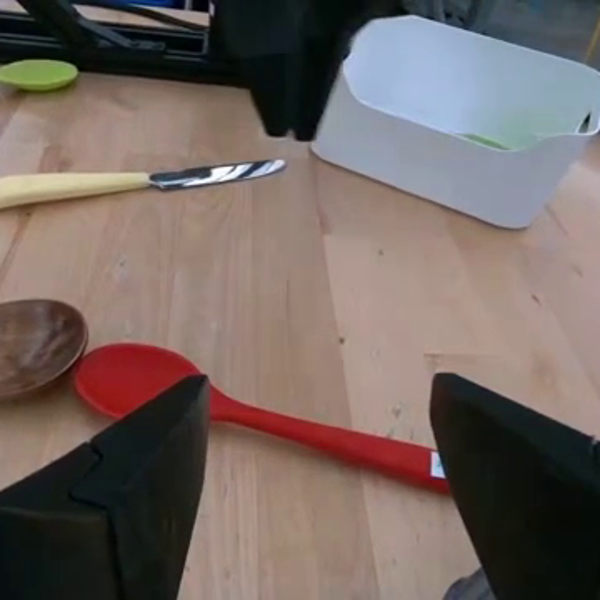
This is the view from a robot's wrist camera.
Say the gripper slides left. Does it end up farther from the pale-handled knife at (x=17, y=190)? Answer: No.
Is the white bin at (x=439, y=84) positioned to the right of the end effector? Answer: Yes.
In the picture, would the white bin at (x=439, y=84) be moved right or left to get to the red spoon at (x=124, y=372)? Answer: Left.
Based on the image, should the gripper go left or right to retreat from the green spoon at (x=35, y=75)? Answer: Right.
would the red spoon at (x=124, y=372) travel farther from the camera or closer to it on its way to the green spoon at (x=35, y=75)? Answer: Farther.
